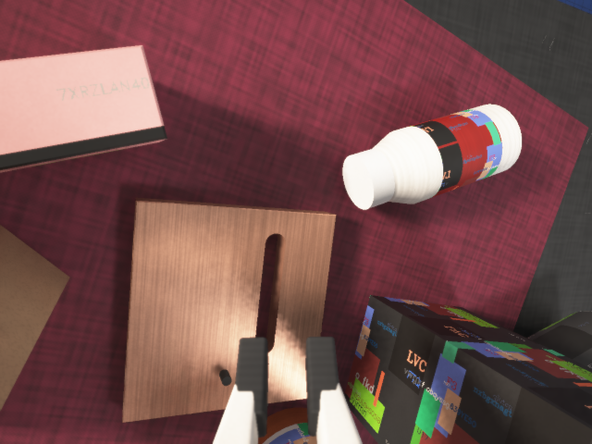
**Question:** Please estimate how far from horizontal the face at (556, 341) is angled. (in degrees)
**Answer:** 88 deg

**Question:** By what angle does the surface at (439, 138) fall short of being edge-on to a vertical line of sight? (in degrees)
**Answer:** 52 deg

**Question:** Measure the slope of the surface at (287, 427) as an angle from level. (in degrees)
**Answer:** 89 deg

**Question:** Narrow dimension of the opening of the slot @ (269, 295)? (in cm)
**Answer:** 1cm

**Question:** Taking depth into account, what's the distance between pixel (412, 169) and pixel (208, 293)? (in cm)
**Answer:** 12cm

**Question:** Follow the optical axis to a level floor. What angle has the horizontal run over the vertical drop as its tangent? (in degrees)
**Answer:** 24 deg

